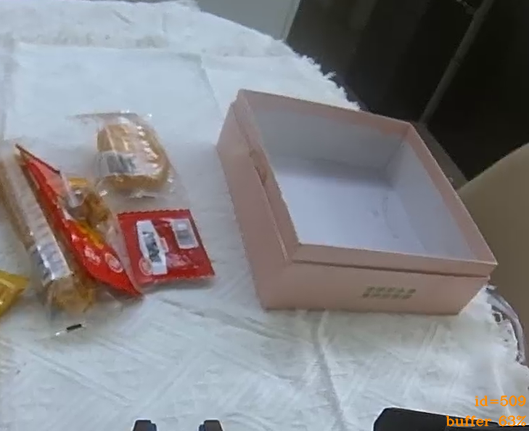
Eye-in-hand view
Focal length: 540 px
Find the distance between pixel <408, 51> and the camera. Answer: 2230mm
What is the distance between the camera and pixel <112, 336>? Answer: 337mm
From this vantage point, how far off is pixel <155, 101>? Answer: 548mm
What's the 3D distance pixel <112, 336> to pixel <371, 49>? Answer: 2338mm
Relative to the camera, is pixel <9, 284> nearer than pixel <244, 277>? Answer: yes
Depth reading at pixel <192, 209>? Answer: 449mm
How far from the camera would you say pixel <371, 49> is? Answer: 2424mm
